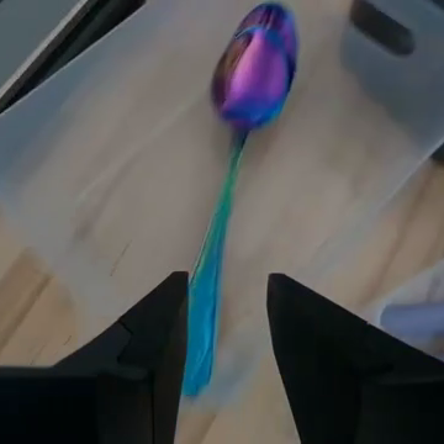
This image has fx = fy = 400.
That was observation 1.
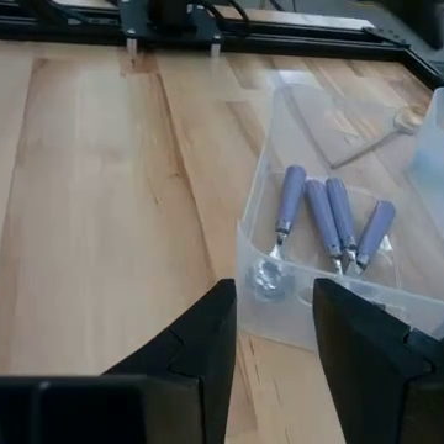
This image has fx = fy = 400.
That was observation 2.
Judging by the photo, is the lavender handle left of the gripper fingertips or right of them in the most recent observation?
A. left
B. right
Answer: B
